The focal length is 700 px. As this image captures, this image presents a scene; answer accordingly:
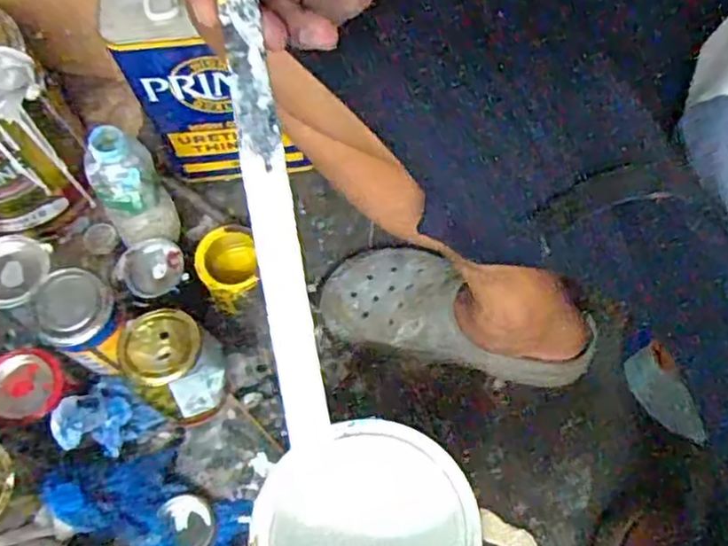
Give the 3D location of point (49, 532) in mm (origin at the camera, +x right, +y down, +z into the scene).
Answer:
(-273, 226, 626)

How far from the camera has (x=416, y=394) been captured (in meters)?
0.741

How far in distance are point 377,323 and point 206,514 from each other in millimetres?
251

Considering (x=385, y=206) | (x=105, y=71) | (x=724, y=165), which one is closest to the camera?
(x=724, y=165)

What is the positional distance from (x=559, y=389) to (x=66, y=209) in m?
0.570

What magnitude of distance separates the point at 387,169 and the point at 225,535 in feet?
1.350

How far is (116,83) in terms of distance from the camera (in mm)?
803

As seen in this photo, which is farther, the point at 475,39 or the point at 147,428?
the point at 147,428

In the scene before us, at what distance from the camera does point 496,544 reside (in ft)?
2.257

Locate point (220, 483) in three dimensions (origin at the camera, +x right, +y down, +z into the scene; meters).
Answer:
(-0.143, 0.211, 0.709)

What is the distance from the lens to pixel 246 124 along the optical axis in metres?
0.289

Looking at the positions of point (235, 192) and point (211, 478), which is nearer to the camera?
point (211, 478)

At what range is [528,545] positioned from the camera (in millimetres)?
683

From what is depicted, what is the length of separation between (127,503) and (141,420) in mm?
99

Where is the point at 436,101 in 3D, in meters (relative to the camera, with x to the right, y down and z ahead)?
(0.044, -0.104, 0.421)

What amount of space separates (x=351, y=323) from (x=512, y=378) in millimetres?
175

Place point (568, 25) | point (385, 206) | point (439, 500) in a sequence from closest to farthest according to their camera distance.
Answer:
point (568, 25) → point (385, 206) → point (439, 500)

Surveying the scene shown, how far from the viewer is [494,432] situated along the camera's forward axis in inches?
28.27

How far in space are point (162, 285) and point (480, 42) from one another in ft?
1.437

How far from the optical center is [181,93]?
2.196 feet

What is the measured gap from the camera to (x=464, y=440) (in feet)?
2.359

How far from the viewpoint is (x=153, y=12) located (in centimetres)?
60.4

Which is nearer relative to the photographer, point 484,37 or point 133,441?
point 484,37
